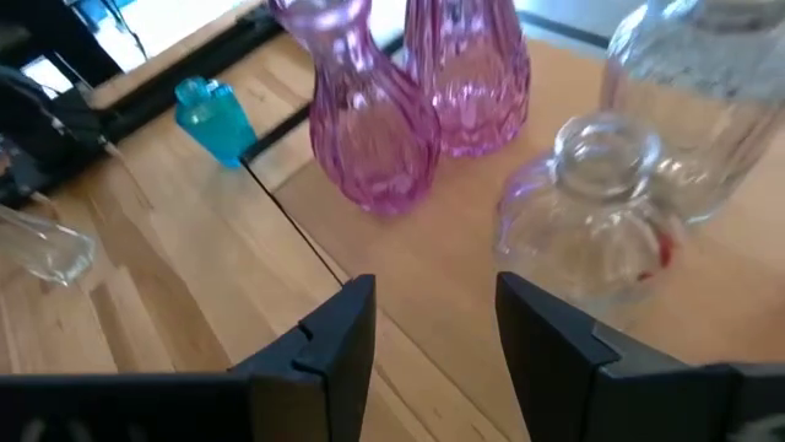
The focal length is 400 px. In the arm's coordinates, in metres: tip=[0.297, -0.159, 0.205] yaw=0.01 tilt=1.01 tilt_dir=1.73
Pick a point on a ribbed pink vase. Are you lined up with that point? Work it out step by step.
Ribbed pink vase: pixel (374, 122)
Spot straight below the gripper: (465, 362)
Offset right in the image ≈ -0.023 m
Offset up in the image ≈ 0.082 m
Image right, in the arm's axes = (cos(yaw), sin(yaw)) = (cos(0.01), sin(0.01)) = (1.000, 0.010)
Image up, in the arm's axes = (-sin(yaw), cos(yaw)) = (-0.010, 1.000)
Move = offset right × image right + offset up × image up = -0.023 × (1.000, 0.010) + 0.082 × (-0.010, 1.000) = (-0.024, 0.082) m
Goal = tip + move = (0.297, -0.159) + (-0.024, 0.082) = (0.273, -0.077) m
Length of the move = √((-0.024)² + 0.082²) = 0.085 m
Lined up (within 0.02 m)? 0.085 ≥ 0.02, so no
